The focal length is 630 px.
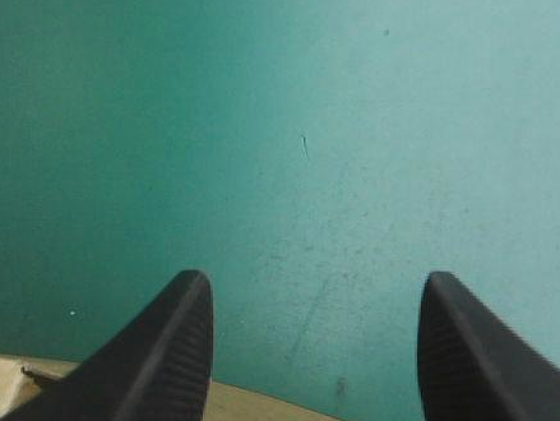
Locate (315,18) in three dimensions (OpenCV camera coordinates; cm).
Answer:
(2.3, -12.6, 40.4)

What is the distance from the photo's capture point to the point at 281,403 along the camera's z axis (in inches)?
13.50

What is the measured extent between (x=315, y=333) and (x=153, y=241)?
113mm

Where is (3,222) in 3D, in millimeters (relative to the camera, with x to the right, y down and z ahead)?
(-175, 7, 412)

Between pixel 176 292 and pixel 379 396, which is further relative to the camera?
pixel 379 396

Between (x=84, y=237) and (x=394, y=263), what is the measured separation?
0.624ft

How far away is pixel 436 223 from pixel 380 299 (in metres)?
0.053

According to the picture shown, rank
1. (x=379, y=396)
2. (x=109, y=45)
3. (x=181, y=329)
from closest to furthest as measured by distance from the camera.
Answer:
(x=181, y=329) < (x=379, y=396) < (x=109, y=45)

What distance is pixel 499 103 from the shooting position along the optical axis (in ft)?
1.203

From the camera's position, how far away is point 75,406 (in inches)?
3.11

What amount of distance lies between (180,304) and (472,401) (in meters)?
0.047

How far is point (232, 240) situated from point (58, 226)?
4.45 inches

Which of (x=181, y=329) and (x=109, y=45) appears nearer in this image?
(x=181, y=329)

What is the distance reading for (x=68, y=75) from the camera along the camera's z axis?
0.430 metres

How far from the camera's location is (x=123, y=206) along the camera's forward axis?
0.400 m

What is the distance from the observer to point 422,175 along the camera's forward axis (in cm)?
36.7

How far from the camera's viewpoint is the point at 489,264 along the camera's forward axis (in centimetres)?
34.9

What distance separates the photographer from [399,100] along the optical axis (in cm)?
38.0

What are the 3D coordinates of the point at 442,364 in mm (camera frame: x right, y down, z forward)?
(27, 25, 105)

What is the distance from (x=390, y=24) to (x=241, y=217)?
0.155 m

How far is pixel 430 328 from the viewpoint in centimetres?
11.2

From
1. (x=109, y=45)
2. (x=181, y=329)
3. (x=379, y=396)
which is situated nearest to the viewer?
(x=181, y=329)

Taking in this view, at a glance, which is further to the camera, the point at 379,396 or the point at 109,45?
the point at 109,45
